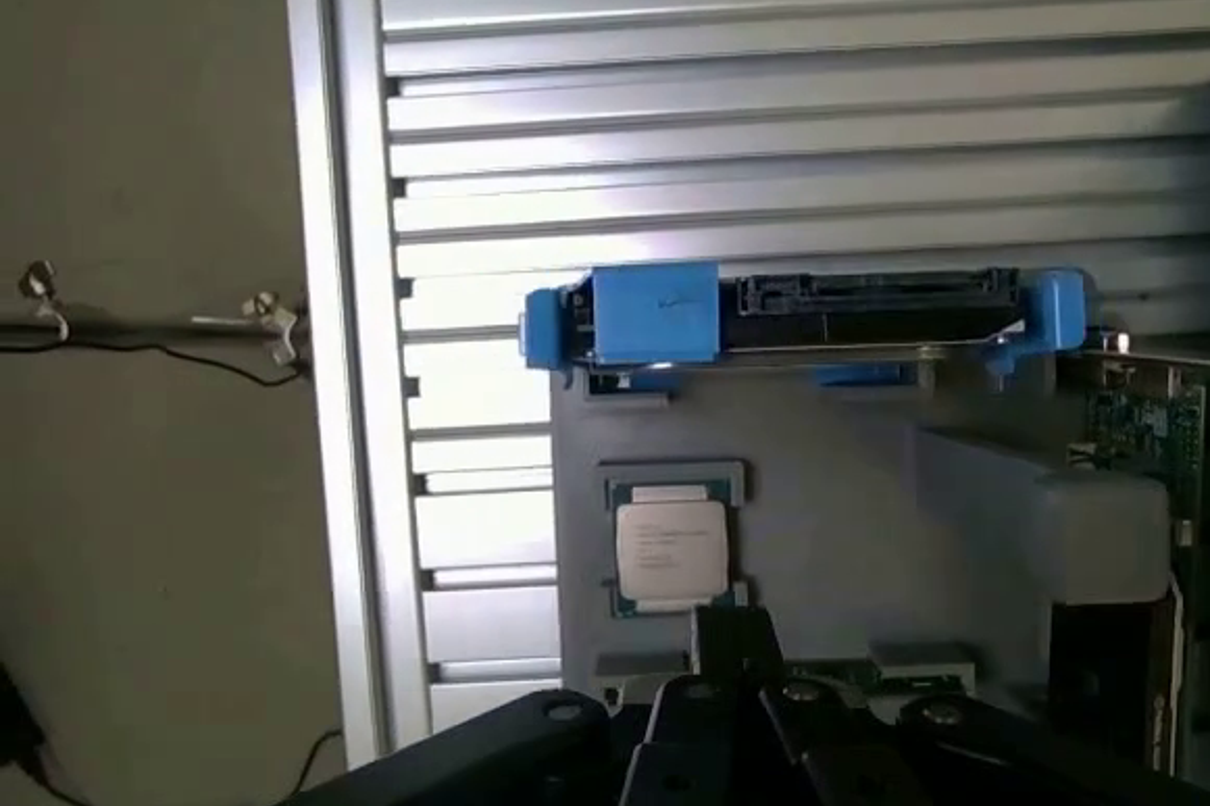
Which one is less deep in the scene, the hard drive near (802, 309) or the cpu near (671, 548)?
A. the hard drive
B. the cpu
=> A.
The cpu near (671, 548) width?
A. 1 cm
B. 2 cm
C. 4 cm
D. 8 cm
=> C.
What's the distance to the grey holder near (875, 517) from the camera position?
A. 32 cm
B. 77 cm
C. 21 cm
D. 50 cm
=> A.
